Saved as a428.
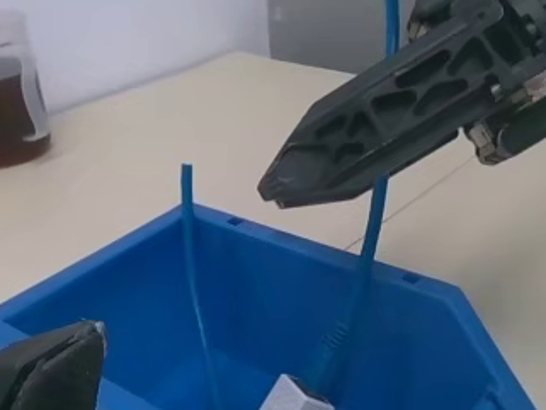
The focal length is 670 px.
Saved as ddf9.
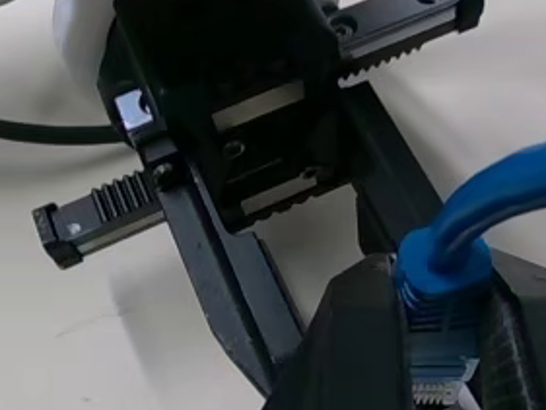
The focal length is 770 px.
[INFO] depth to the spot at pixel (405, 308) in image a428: 25.1 cm
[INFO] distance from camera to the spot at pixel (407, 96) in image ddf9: 22.7 cm
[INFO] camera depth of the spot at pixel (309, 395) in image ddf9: 6.8 cm
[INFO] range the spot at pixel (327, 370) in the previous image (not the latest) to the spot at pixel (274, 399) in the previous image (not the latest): 2.8 cm
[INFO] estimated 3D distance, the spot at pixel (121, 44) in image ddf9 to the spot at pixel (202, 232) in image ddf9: 3.9 cm
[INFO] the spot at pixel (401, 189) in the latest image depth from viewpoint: 14.1 cm
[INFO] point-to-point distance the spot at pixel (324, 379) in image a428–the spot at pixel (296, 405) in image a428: 2.8 cm
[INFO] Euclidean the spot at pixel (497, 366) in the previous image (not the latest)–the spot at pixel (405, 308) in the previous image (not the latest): 3.9 cm
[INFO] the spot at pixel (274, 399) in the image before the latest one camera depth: 27.3 cm
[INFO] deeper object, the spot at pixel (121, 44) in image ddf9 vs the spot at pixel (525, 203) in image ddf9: the spot at pixel (121, 44) in image ddf9
